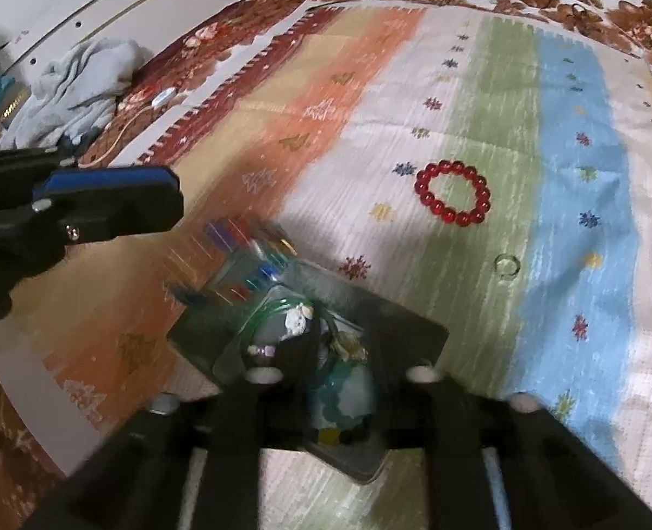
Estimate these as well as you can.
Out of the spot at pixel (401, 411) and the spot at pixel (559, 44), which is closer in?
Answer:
The spot at pixel (401, 411) is in front.
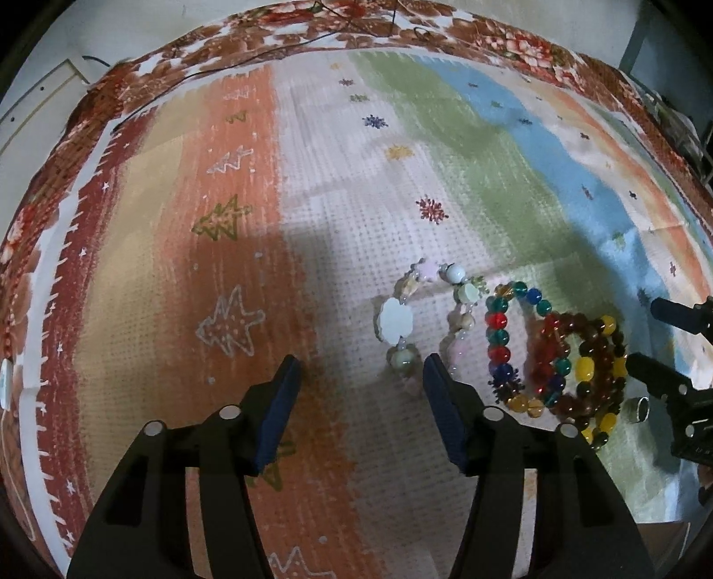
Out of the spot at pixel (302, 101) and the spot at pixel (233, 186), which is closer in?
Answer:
The spot at pixel (233, 186) is in front.
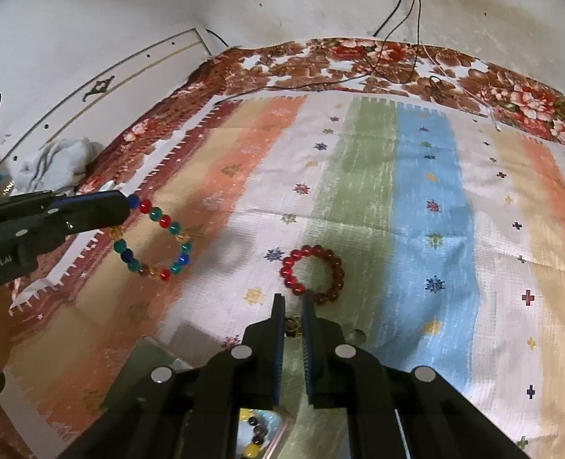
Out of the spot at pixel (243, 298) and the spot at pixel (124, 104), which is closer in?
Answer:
The spot at pixel (243, 298) is in front.
